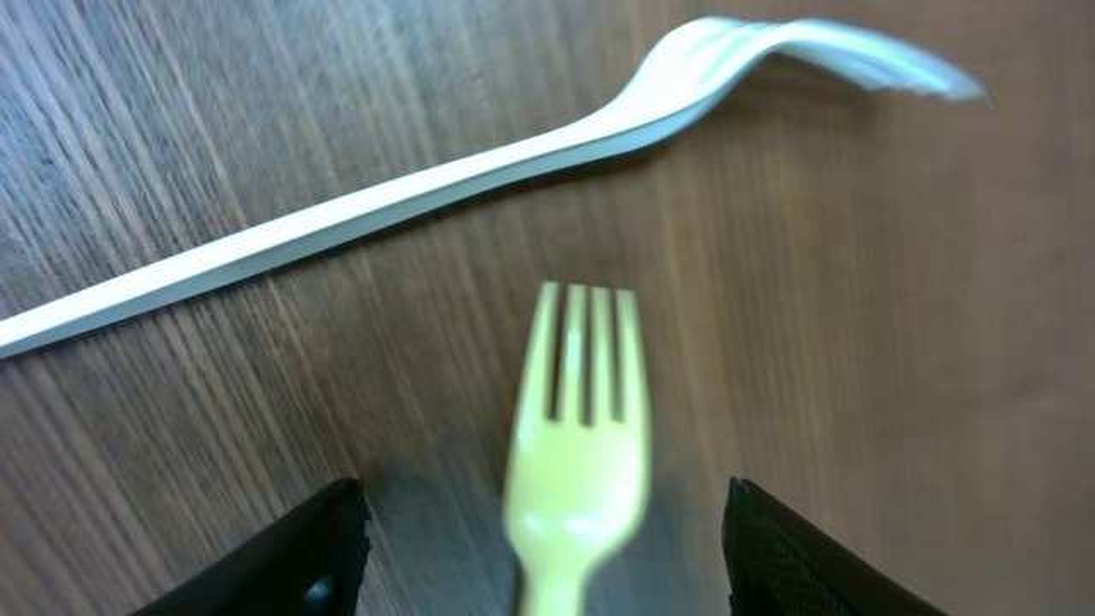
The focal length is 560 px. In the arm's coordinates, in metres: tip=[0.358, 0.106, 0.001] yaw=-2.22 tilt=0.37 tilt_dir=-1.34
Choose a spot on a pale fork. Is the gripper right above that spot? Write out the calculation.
Pale fork: pixel (579, 447)
Spot straight below the gripper: (531, 483)
Error right in the picture ~ 0.009 m
Error up in the picture ~ 0.007 m
Picture right, in the arm's axes = (cos(yaw), sin(yaw)) = (cos(-2.22), sin(-2.22)) = (-0.605, -0.797)
Picture up, in the arm's axes = (-sin(yaw), cos(yaw)) = (0.797, -0.605)
Move = error right * picture right + error up * picture up = 0.009 * (-0.605, -0.797) + 0.007 * (0.797, -0.605) = (0.000, -0.011) m
Target = tip + move = (0.358, 0.106) + (0.000, -0.011) = (0.358, 0.095) m
Distance to move = sqrt(0.000**2 + (-0.011)**2) = 0.011 m
Lined up (within 0.02 m)? 0.011 < 0.02, so yes
